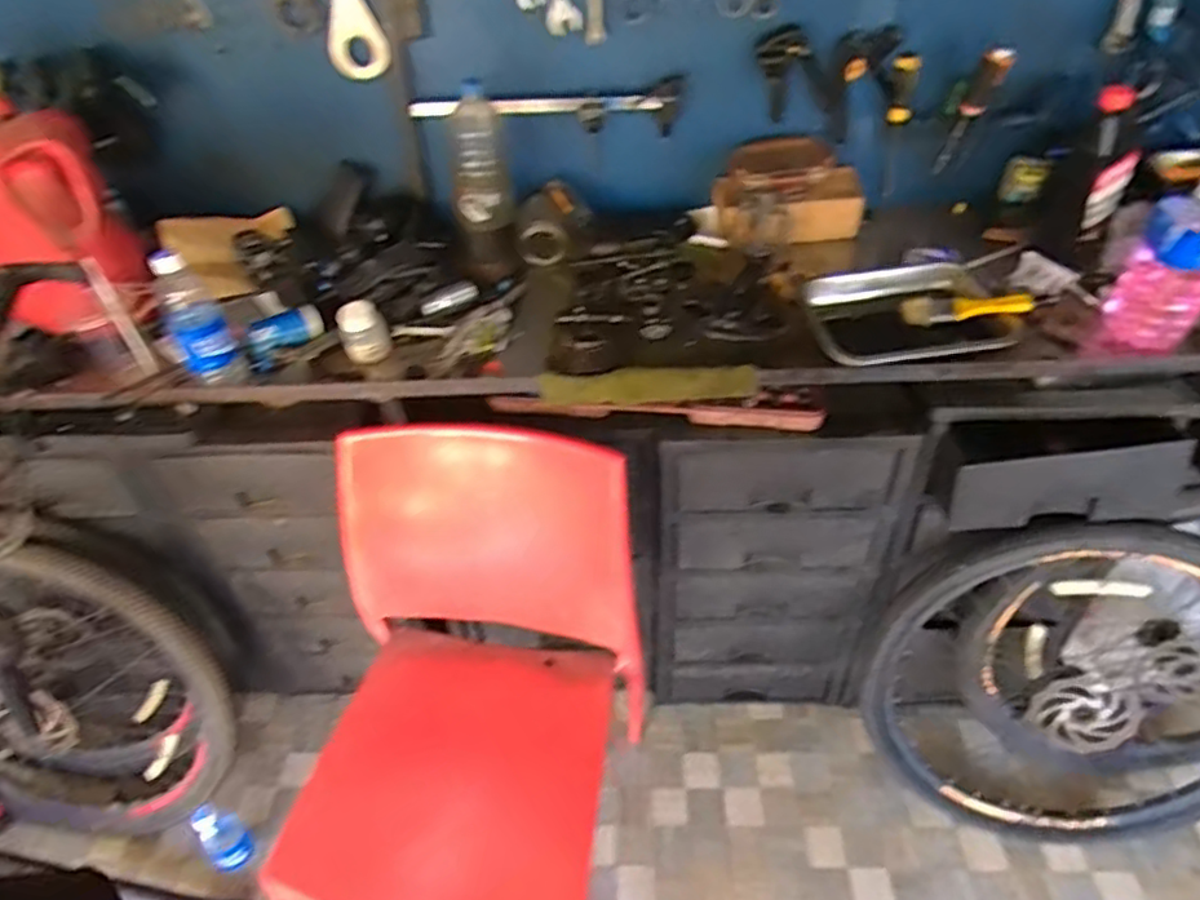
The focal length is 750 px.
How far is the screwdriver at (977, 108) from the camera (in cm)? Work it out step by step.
Opposite edges: (1006, 46), (933, 174)
Real size parallel to the image plane ≈ 22.0 cm
Apparent size = √((1006 - 933)² + (174 - 46)²) = 147 px
Depth = focal length · real size / apparent size = 750 · 22.0 / 147 = 112.2 cm
